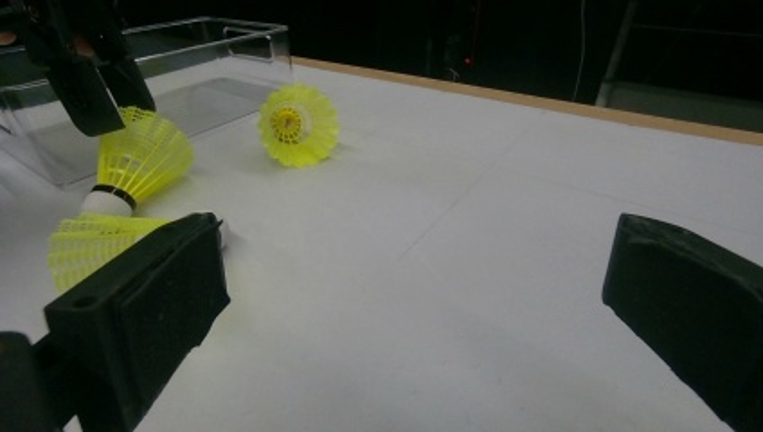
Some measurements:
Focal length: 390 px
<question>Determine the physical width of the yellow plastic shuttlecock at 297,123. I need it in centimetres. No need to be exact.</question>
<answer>~6 cm</answer>
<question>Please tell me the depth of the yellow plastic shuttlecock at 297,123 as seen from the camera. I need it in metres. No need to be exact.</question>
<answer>~0.33 m</answer>
